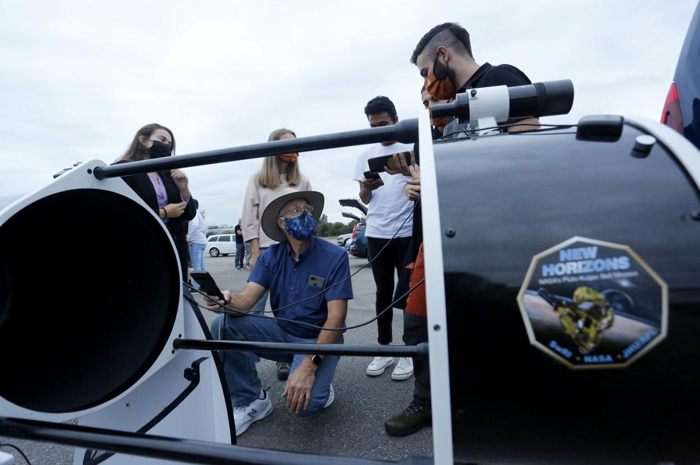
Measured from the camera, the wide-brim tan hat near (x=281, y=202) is 226.9 centimeters away.
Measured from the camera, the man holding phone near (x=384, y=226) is 258.7 centimeters away.
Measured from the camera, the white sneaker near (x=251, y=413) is 214.9 centimeters away.
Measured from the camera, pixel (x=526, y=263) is 88.0 centimeters away.
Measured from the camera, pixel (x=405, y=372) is 253.2 centimeters away.
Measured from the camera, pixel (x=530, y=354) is 87.0 centimeters away.
